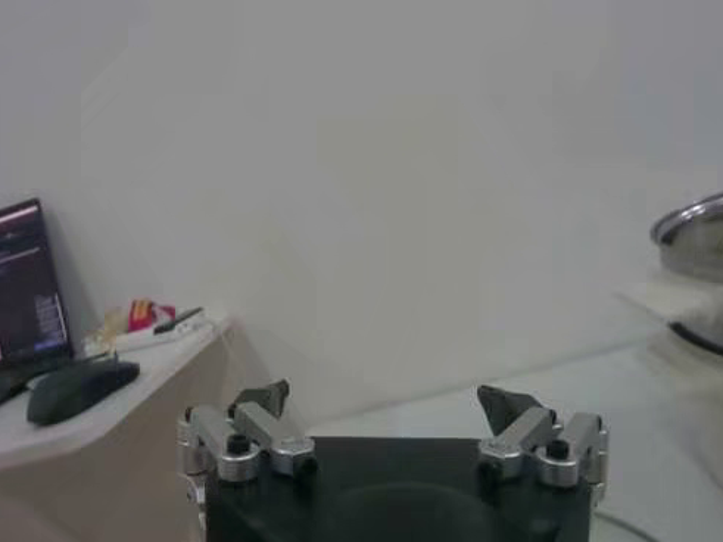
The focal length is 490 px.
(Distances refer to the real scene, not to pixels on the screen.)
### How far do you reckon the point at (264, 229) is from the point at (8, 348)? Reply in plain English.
The point at (264, 229) and the point at (8, 348) sit about 0.457 m from each other.

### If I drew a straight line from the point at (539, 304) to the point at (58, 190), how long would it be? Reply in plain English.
distance from the point at (539, 304) to the point at (58, 190) is roughly 0.742 m

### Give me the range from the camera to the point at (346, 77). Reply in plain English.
The camera is separated from the point at (346, 77) by 0.656 m.

